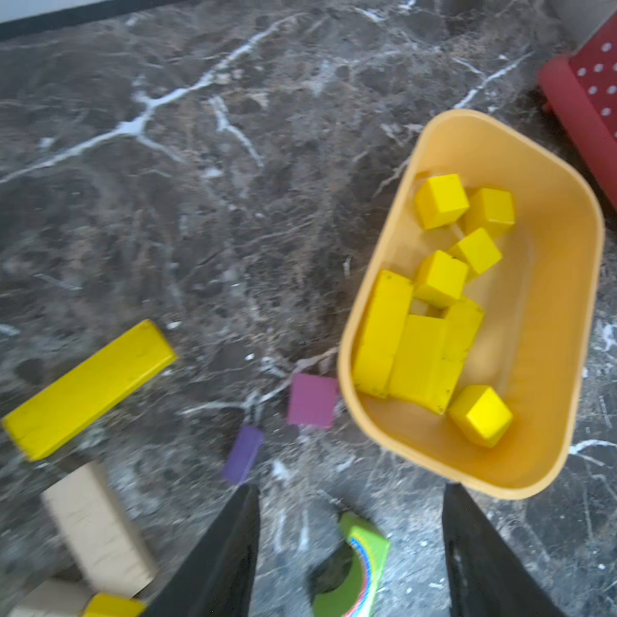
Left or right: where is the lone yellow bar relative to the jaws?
left
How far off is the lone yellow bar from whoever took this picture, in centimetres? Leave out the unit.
21.1
